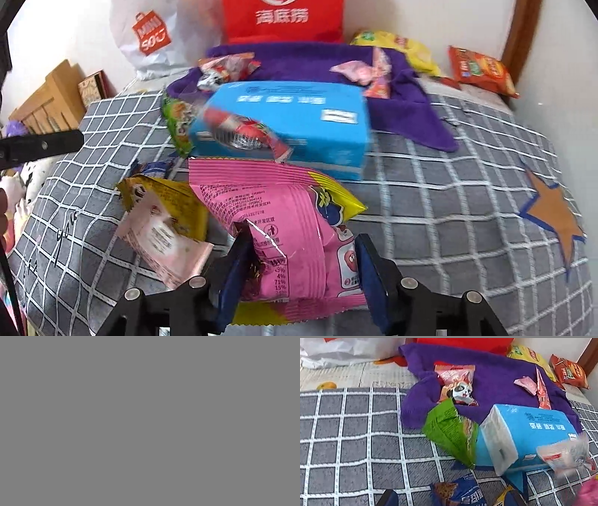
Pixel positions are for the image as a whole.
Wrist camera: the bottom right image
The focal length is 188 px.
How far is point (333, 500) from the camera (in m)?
0.18
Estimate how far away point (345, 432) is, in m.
0.23
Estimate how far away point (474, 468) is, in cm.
25.2
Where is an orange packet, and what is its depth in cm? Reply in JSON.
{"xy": [569, 372], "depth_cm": 56.0}
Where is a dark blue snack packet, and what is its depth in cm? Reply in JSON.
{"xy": [459, 501], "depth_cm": 20.1}
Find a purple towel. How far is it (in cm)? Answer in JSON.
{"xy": [497, 376], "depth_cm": 41.4}
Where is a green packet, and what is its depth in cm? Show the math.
Position in the image: (451, 431)
Edge pixels: (431, 410), (475, 453)
Span in pixels = √((475 - 431)² + (453 - 410)²) = 62 px
Real span ≈ 8.3 cm
Depth = focal length × real span / span in pixels = 188 × 8.3 / 62 = 25.2 cm
